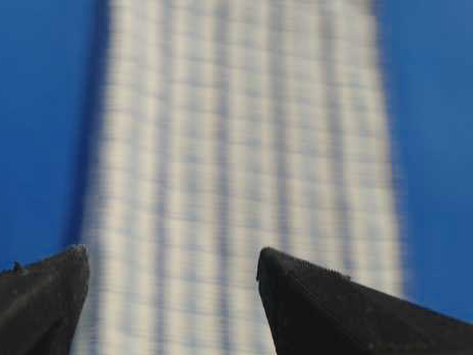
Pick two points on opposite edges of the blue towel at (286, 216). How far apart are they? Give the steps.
Physical size ≈ 14.2 cm
Endpoints: (88, 200), (398, 226)
Apparent size = √((398 − 88)² + (226 − 200)²) = 311 px
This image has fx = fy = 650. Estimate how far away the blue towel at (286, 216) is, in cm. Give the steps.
Depth = focal length × physical size / apparent size = 650 × 14.2 / 311 = 29.7 cm
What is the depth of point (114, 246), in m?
0.257
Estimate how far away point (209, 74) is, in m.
0.296
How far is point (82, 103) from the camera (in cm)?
28.8
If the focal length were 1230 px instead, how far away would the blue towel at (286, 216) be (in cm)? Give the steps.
Depth = focal length × physical size / apparent size = 1230 × 14.2 / 311 = 56.2 cm
